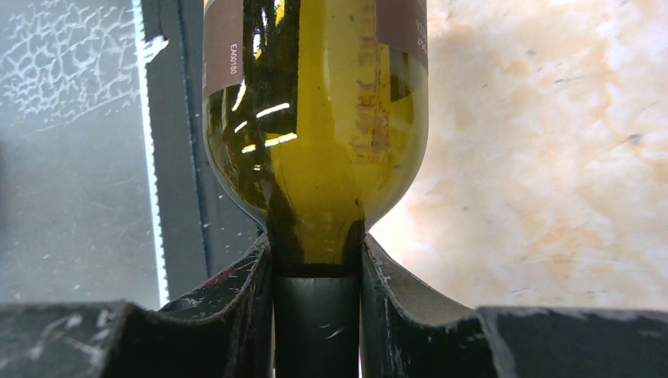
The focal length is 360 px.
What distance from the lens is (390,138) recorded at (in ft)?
0.315

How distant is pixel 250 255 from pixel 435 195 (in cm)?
18.9

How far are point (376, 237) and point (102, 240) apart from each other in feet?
1.039

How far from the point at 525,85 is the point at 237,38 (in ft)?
0.742

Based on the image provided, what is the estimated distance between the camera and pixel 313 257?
103 millimetres

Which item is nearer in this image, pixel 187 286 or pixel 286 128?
pixel 286 128

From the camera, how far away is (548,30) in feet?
0.804

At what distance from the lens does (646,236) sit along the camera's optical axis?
0.720 feet

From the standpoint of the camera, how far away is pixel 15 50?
479mm

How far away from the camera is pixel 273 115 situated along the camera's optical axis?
0.302ft

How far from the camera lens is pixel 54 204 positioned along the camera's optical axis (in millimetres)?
429

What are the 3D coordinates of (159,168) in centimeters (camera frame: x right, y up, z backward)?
(-18.4, 2.1, -36.8)

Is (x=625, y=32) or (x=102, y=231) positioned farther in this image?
(x=102, y=231)

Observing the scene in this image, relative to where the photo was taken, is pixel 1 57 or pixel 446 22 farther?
pixel 1 57

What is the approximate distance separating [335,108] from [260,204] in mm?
35

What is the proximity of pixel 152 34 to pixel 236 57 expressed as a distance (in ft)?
1.192

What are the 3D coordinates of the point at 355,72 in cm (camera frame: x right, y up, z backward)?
(0.6, 3.0, -9.1)

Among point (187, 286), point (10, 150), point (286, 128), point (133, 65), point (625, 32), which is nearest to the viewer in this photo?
point (286, 128)

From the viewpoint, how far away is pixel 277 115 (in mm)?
92

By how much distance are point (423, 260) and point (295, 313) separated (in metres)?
0.184

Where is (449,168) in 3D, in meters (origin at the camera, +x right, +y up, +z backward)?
(0.086, 0.015, -0.265)

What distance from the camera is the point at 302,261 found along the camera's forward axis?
104 mm

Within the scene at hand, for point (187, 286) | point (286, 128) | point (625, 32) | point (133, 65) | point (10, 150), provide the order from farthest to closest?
point (10, 150) > point (133, 65) > point (187, 286) > point (625, 32) > point (286, 128)
